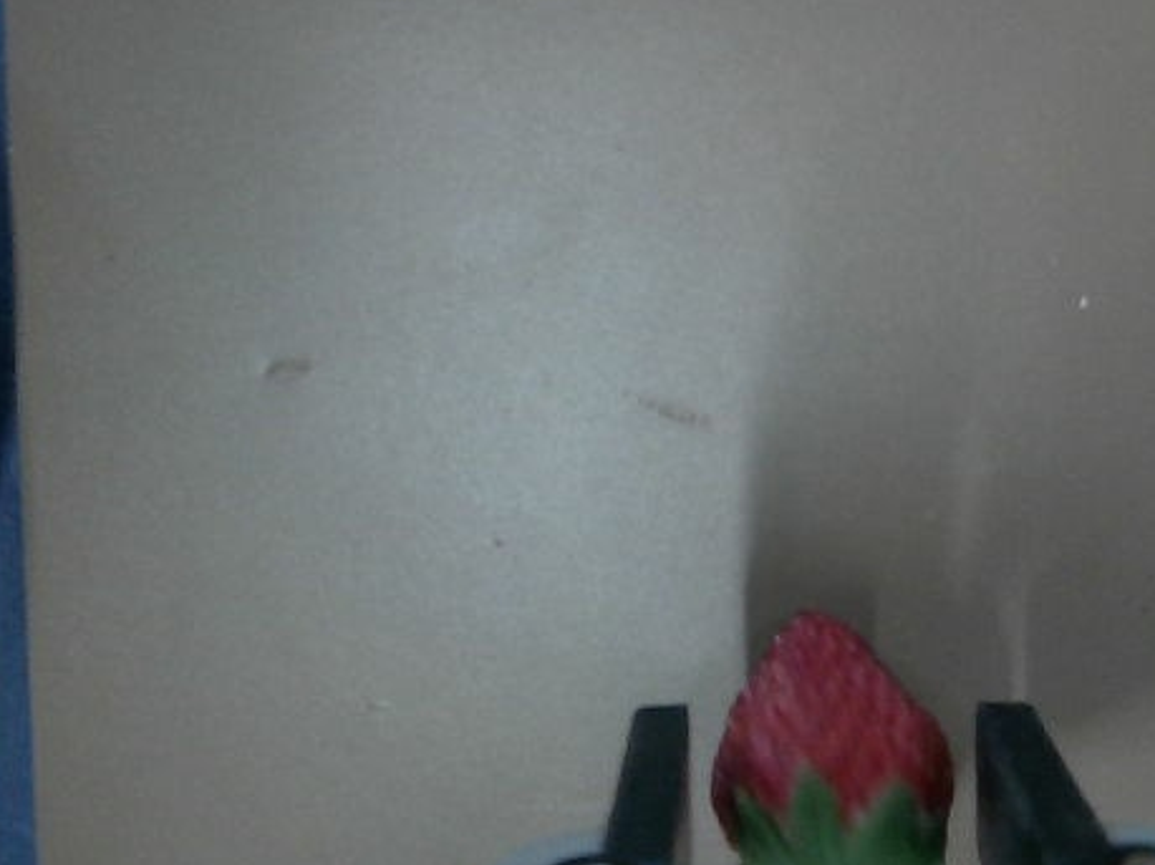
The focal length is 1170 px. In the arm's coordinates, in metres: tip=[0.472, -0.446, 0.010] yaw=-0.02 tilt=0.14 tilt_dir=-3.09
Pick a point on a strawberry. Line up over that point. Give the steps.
Strawberry: at (830, 775)
Spot straight below the gripper: (831, 777)
Gap right in the image ≈ 0.002 m
Gap up in the image ≈ 0.011 m
Image right, in the arm's axes = (cos(yaw), sin(yaw)) = (cos(-0.02), sin(-0.02)) = (1.000, -0.020)
Image up, in the arm's axes = (-sin(yaw), cos(yaw)) = (0.020, 1.000)
Move = gap right · image right + gap up · image up = 0.002 · (1.000, -0.020) + 0.011 · (0.020, 1.000) = (0.002, 0.011) m
Target = tip + move = (0.472, -0.446) + (0.002, 0.011) = (0.474, -0.435) m
Distance to move = √(0.002² + 0.011²) = 0.011 m
Already lined up (within 0.02 m)? 0.011 < 0.02, so yes
